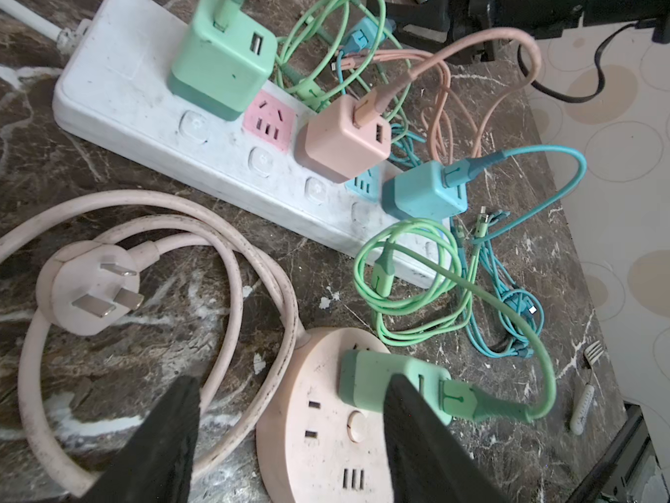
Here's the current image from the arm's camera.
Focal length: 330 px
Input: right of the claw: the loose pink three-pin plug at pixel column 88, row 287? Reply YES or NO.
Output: NO
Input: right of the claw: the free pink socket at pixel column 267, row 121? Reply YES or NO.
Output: NO
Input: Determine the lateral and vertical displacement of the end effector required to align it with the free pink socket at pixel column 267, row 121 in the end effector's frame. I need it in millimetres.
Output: left 11, up 39
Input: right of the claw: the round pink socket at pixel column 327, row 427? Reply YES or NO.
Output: YES
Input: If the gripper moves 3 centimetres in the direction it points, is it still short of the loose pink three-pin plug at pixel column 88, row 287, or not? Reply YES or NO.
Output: YES
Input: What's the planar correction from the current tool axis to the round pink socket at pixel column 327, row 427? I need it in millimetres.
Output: right 22, down 89
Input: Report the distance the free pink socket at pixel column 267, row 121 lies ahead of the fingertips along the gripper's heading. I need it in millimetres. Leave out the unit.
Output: 147
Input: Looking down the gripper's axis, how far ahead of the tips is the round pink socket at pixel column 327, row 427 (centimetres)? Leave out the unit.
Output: 4.7
